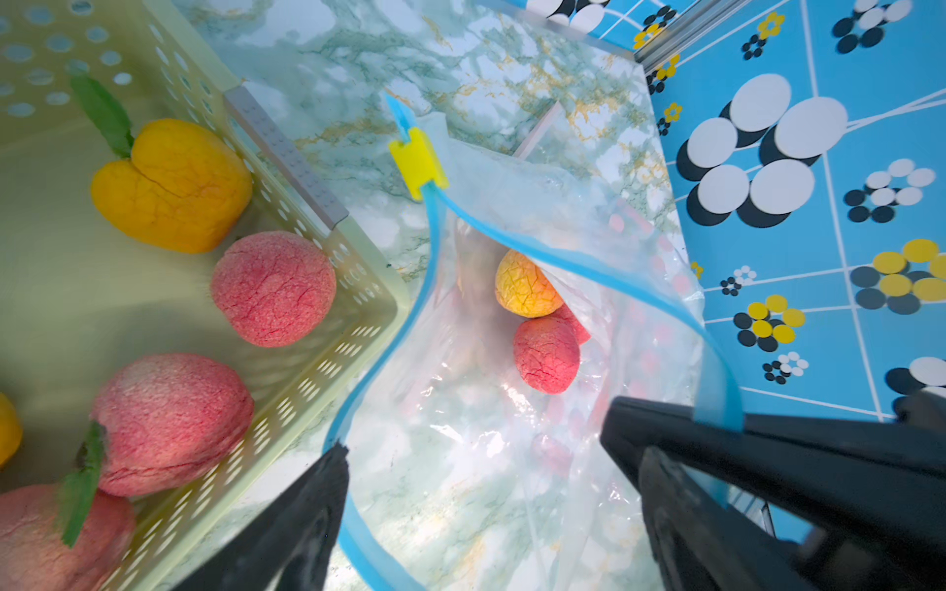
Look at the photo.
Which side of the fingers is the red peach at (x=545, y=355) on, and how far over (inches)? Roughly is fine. Around 2 in to the right.
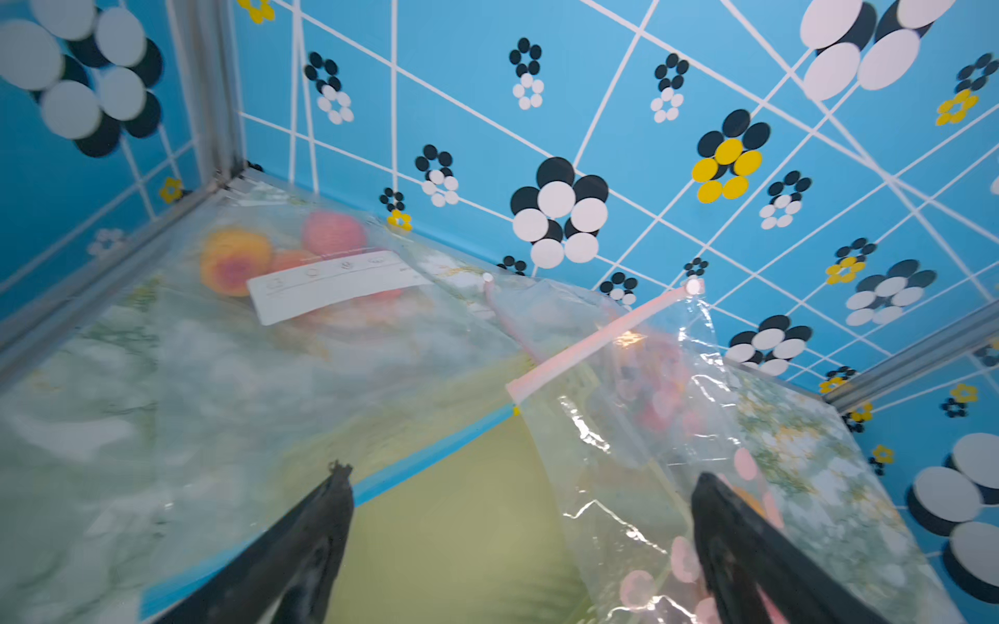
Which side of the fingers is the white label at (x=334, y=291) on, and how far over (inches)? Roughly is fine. Around 6 in to the left.
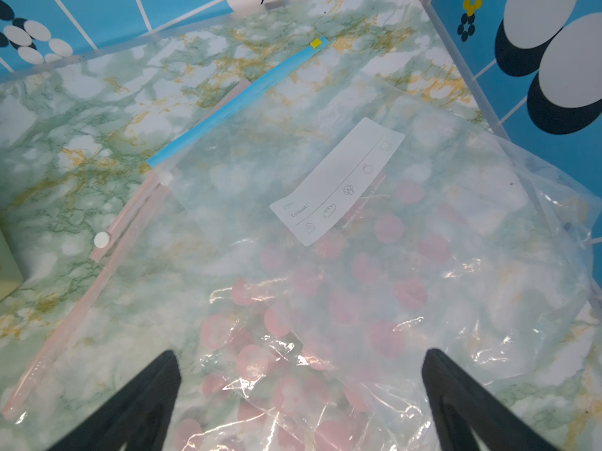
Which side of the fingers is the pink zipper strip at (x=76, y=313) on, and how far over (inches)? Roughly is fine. Around 9 in to the left.
